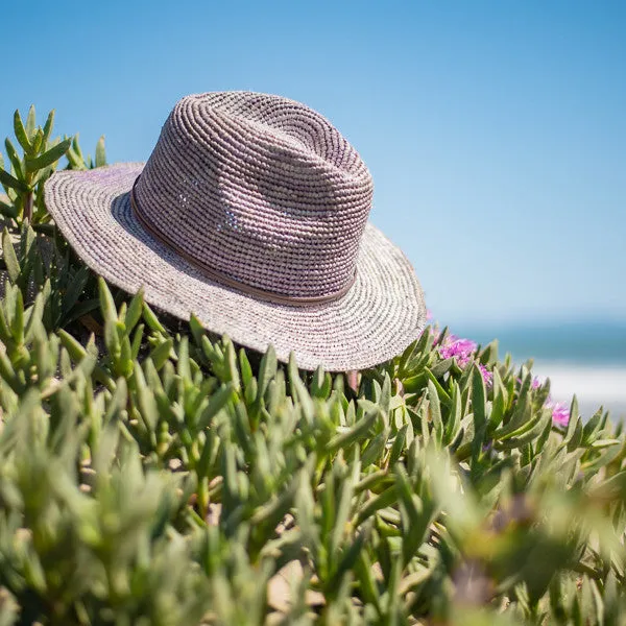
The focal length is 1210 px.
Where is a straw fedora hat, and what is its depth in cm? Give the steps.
Pixel: (248, 233)
Endpoints: (57, 173), (424, 308)
Apparent span = √((424 − 57)² + (308 − 173)²) = 391 px
Real span ≈ 33.4 cm
Depth = focal length × real span ÷ apparent span = 1210 × 33.4 ÷ 391 = 103.4 cm
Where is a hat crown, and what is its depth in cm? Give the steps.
Pixel: (259, 192)
Endpoints: (159, 138), (357, 246)
Apparent span = √((357 − 159)² + (246 − 138)²) = 226 px
Real span ≈ 19.4 cm
Depth = focal length × real span ÷ apparent span = 1210 × 19.4 ÷ 226 = 103.9 cm
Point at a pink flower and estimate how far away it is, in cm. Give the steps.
Pixel: (457, 350)
Endpoints: (439, 346), (472, 352)
Apparent span = √((472 − 439)² + (352 − 346)²) = 34 px
Real span ≈ 3.2 cm
Depth = focal length × real span ÷ apparent span = 1210 × 3.2 ÷ 34 = 113.9 cm
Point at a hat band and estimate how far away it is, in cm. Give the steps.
Pixel: (229, 279)
Endpoints: (130, 206), (337, 299)
Apparent span = √((337 − 130)² + (299 − 206)²) = 227 px
Real span ≈ 19.4 cm
Depth = focal length × real span ÷ apparent span = 1210 × 19.4 ÷ 227 = 103.4 cm
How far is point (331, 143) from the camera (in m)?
1.122
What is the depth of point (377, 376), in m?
1.049
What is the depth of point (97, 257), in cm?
96.5
